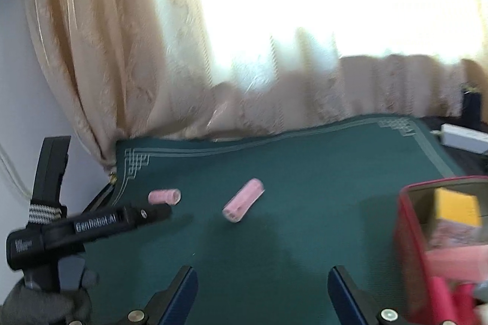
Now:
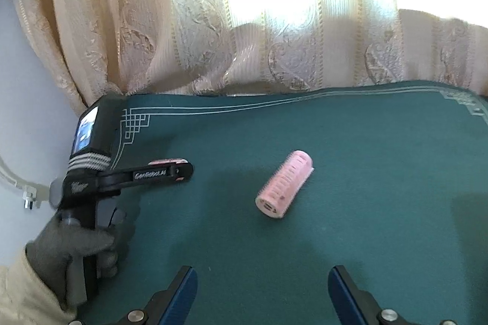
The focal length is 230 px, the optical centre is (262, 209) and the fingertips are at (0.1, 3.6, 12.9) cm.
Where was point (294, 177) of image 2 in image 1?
[248, 195]
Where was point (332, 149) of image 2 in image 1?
[283, 176]
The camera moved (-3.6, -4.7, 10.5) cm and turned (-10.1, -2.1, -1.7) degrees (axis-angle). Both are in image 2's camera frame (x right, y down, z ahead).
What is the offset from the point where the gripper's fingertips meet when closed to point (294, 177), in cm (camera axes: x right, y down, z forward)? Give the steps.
Same point in image 1: (248, 195)
Lens distortion: small
Corrected for the turn = (248, 195) rotated by (10.1, 2.1, 1.7) degrees = (257, 153)
Shift in x = 257 − 294 = -37 px
Pixels from centre = 257 − 262 = -5 px
Depth = (focal length × move right − pixels from centre × move ahead) ÷ shift = (230 × (-3.6) − (-5) × 10.5) ÷ (-37) = (-828 − (-52.5)) ÷ (-37) = -775.5 ÷ (-37) = 21.0 cm
Right of the camera = (x − centre x) × depth ÷ focal length = (294 − 262) × 21.0 ÷ 230 = 2.9 cm
Down from the camera = (y − centre y) × depth ÷ focal length = (177 − 209) × 21.0 ÷ 230 = -2.9 cm
From the fingertips = (right, down, depth) − fingertips = (2.9, -2.9, 21.0) − (0.1, 3.6, 12.9) = (2.8, -6.5, 8.1) cm
Between the fingers? no
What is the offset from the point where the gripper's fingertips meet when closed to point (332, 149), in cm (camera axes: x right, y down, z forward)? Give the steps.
Same point in image 1: (283, 176)
Lens distortion: too large to triangulate
Depth by eye ≈ 25.0 cm
Right of the camera ≈ 8.2 cm
Down from the camera ≈ -7.0 cm
From the fingertips = (right, down, depth) − fingertips = (8.2, -7.0, 25.0) − (0.1, 3.6, 12.9) = (8.1, -10.6, 12.1) cm
Between the fingers? no
